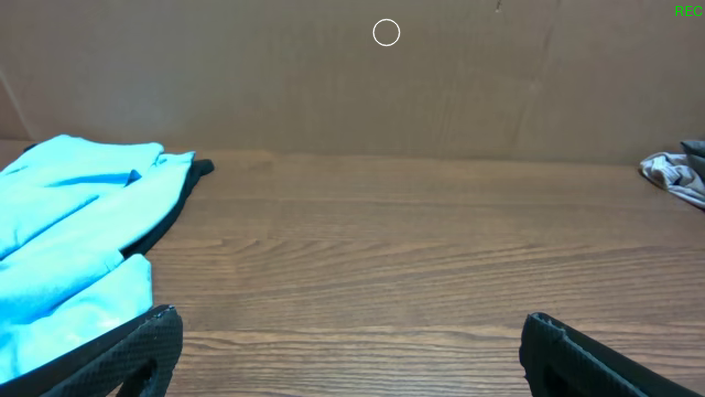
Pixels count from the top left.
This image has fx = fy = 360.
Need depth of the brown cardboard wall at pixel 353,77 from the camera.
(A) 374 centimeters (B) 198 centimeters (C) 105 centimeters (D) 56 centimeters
D
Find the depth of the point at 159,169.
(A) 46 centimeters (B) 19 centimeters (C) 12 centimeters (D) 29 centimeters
A
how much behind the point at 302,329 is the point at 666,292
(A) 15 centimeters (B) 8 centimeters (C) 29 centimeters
B
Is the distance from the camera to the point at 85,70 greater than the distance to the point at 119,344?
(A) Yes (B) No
A
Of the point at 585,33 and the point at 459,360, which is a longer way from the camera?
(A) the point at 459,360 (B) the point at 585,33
B
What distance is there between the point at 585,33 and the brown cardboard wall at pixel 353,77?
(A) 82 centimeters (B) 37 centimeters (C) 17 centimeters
B
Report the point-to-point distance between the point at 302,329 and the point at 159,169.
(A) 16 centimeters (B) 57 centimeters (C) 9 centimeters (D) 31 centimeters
D
